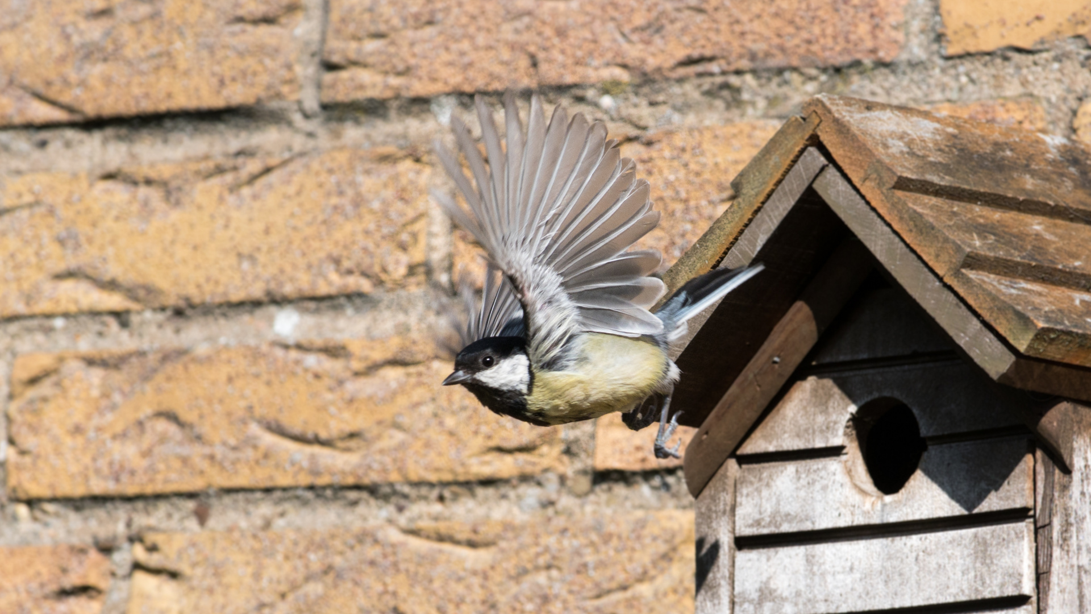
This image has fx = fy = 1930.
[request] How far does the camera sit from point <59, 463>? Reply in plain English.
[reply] Point <59, 463> appears at a camera distance of 31.9 inches.
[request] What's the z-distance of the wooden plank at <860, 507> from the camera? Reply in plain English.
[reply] The z-distance from the camera to the wooden plank at <860, 507> is 24.4 inches.
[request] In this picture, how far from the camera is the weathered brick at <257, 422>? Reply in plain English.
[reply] From where the picture was taken, the weathered brick at <257, 422> is about 31.2 inches away.
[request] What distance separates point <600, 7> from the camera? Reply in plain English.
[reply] The distance between the lens and point <600, 7> is 31.1 inches.
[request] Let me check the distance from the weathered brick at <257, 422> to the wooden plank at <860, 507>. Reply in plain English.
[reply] The direct distance between the weathered brick at <257, 422> and the wooden plank at <860, 507> works out to 11.0 inches.
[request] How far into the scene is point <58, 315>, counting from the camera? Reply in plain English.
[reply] The distance between the lens and point <58, 315> is 32.4 inches.
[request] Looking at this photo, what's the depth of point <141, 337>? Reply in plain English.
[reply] In camera coordinates, point <141, 337> has a depth of 32.1 inches.
